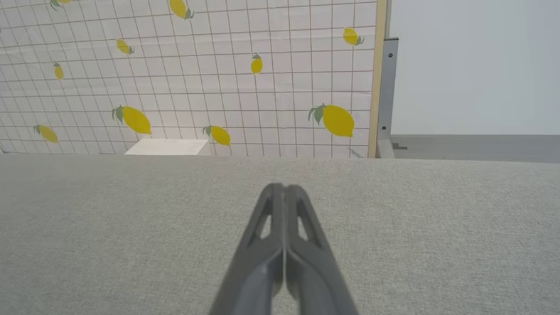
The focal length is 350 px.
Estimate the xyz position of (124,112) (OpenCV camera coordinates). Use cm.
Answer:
(-45.8, -13.2, 102.6)

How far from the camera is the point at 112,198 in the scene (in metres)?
0.38

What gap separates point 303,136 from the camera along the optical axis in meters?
0.96

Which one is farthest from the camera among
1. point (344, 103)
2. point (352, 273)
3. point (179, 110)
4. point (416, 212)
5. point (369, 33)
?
point (179, 110)

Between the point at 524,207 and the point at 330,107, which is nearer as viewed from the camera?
the point at 524,207

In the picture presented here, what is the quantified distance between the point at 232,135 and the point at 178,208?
653 mm

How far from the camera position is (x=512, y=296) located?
0.786 feet

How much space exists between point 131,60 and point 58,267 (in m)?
0.77

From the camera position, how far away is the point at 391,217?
323 millimetres

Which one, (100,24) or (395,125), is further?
(395,125)

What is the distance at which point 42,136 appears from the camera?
112.5 centimetres

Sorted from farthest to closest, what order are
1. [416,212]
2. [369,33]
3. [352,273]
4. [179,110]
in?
[179,110] > [369,33] > [416,212] > [352,273]

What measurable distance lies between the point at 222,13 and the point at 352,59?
1.072 ft

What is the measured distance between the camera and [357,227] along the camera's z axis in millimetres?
314

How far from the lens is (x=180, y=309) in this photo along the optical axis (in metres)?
0.25

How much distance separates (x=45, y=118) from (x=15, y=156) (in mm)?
664

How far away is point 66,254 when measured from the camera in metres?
0.30

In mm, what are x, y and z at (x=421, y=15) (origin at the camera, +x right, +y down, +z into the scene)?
(364, -364, 911)

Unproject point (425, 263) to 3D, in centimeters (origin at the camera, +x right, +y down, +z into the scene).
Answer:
(11.2, 8.1, 27.0)

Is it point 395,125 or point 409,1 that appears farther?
point 395,125

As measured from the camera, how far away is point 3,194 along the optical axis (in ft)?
1.34

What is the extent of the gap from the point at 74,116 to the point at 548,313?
1.19 meters

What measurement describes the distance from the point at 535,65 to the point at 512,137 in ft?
0.69
